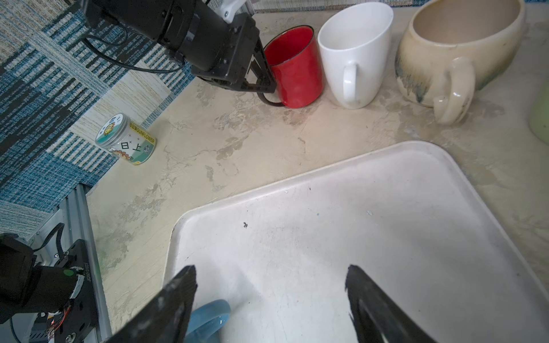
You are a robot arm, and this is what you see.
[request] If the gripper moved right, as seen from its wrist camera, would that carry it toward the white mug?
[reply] yes
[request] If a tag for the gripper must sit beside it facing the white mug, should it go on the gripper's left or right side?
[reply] right
